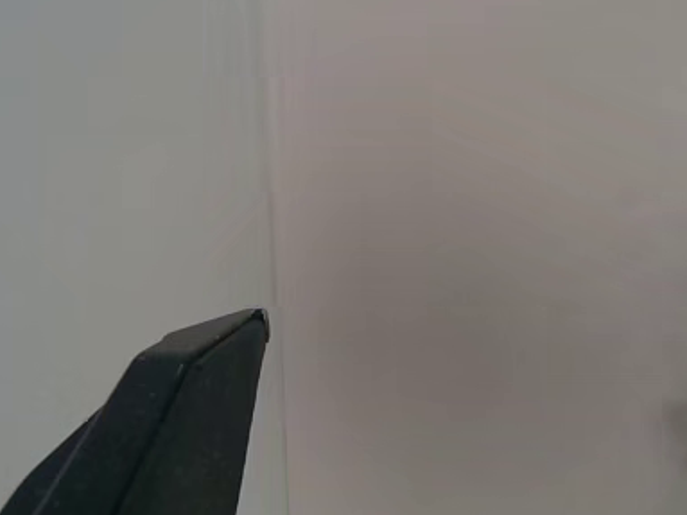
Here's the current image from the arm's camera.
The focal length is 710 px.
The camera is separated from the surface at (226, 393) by 88 millimeters.
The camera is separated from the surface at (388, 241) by 295 millimeters.
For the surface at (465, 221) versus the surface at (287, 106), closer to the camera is the surface at (465, 221).
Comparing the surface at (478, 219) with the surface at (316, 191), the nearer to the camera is the surface at (478, 219).
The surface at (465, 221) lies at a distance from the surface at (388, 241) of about 36 millimeters.
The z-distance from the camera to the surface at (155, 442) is 68 millimeters.
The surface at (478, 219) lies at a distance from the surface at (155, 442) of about 218 millimeters.
